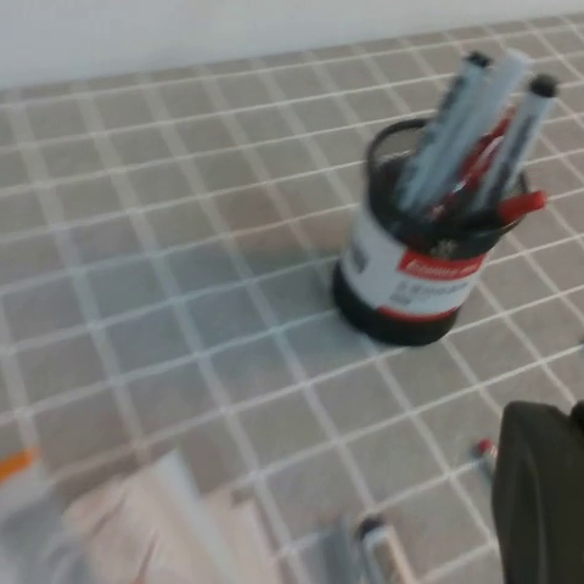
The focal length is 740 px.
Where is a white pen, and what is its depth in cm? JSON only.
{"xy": [421, 169], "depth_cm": 36.1}
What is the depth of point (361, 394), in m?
0.419
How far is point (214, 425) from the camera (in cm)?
40.2
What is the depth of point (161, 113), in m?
0.579
